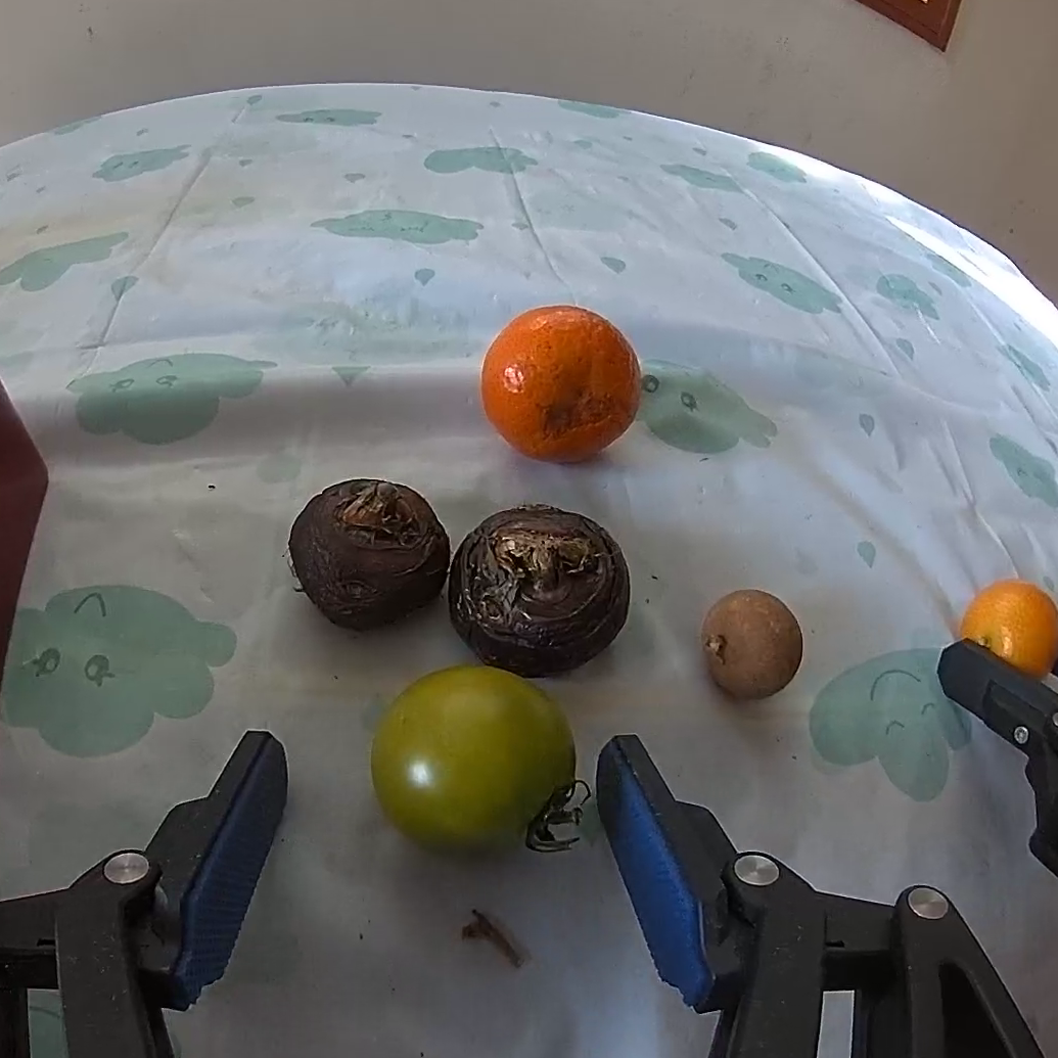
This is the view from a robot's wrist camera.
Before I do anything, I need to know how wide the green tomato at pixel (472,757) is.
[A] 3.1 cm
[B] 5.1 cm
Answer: [A] 3.1 cm
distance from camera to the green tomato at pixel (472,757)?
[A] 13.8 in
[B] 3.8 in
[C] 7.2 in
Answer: [B] 3.8 in
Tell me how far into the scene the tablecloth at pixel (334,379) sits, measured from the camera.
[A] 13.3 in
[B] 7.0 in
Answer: [B] 7.0 in
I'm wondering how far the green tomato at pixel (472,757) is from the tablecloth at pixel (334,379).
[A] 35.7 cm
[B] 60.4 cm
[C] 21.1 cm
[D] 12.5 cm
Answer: [D] 12.5 cm
